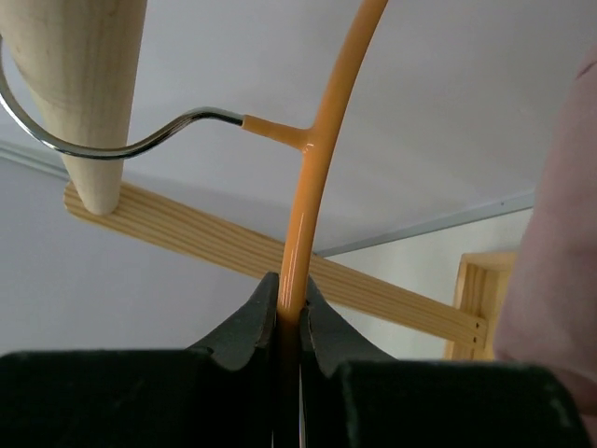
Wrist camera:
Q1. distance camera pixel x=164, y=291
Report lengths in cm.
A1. 93.3 cm

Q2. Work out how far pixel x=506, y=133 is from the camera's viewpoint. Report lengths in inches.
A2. 18.4 in

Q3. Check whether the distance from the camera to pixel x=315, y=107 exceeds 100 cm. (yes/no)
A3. no

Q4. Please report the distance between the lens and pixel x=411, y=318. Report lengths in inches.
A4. 19.1 in

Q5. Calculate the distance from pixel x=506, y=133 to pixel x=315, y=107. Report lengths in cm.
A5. 24.9 cm

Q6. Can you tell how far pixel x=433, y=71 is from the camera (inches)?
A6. 15.7 in

